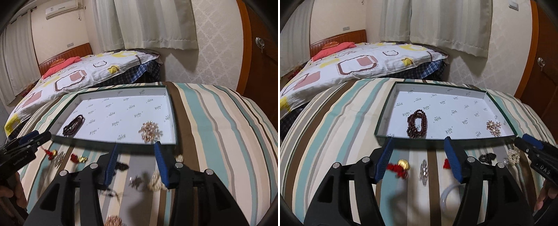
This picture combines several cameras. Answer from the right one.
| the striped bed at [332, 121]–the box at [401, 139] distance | 20.6 cm. |
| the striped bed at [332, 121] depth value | 21.3 cm. |
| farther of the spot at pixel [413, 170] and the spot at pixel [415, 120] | The spot at pixel [415, 120]. |
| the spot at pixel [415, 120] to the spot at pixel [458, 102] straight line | 16.2 cm. |
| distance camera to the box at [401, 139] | 16.9 cm. |
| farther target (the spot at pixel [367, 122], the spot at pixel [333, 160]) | The spot at pixel [367, 122]. |
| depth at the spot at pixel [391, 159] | 17.1 cm. |
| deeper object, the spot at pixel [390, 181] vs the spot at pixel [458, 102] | The spot at pixel [458, 102]. |
